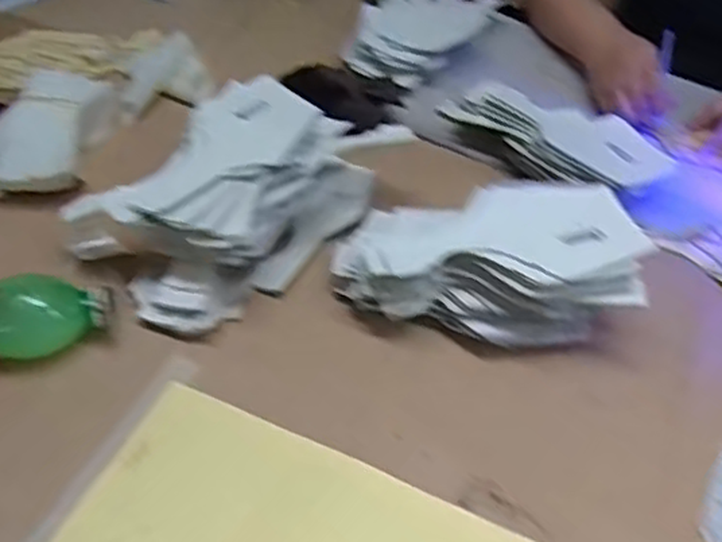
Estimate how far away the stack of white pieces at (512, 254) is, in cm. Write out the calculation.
Edge pixels: (336, 249), (654, 249)
Actual size ~ 25.3 cm
Apparent size = 654 - 336 = 318 px
Focal length ~ 770 px
Distance = focal length * actual size / apparent size = 770 * 25.3 / 318 = 61.3 cm
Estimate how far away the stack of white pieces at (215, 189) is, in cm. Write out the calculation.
Edge pixels: (141, 321), (403, 126)
Actual size ~ 27.6 cm
Apparent size = sqrt((403 - 141)**2 + (321 - 126)**2) = 327 px
Distance = focal length * actual size / apparent size = 770 * 27.6 / 327 = 65.0 cm
